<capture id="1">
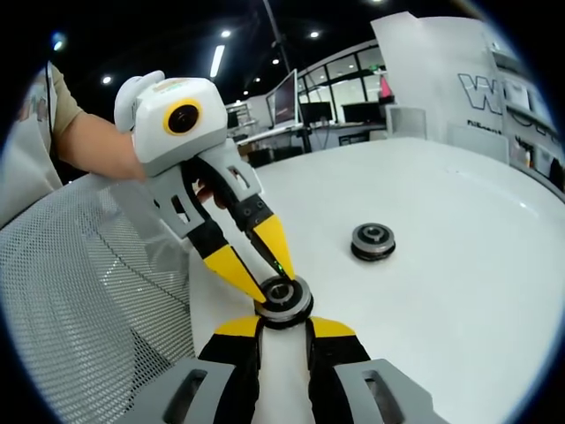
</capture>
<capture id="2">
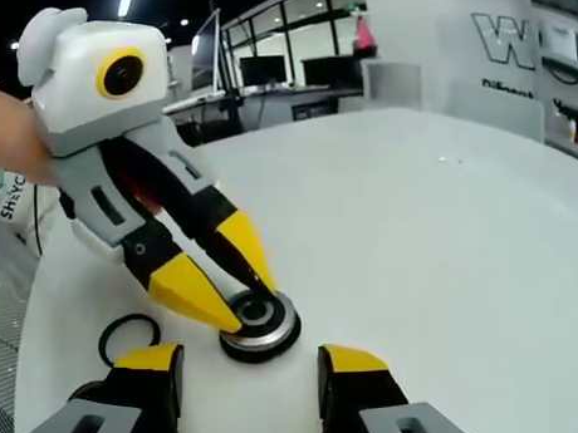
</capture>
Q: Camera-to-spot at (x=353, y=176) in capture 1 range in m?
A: 0.360 metres.
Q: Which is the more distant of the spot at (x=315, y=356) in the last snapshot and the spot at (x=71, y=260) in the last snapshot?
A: The spot at (x=71, y=260) in the last snapshot.
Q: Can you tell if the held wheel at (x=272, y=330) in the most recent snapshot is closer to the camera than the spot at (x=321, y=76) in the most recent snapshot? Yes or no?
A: Yes.
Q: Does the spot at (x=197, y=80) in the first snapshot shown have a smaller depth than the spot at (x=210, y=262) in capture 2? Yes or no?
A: Yes.
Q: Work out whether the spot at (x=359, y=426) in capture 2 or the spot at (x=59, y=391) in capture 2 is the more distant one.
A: The spot at (x=59, y=391) in capture 2.
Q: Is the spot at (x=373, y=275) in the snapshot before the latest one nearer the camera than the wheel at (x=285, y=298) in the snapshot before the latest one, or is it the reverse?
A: The wheel at (x=285, y=298) in the snapshot before the latest one.
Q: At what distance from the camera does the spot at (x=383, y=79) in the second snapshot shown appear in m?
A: 1.455 metres.
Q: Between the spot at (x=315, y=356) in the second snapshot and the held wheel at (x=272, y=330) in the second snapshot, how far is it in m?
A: 0.029 metres.
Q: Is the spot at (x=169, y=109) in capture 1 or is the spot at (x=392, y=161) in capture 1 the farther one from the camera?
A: The spot at (x=392, y=161) in capture 1.
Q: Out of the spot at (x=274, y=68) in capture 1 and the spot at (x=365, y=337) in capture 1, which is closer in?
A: The spot at (x=365, y=337) in capture 1.
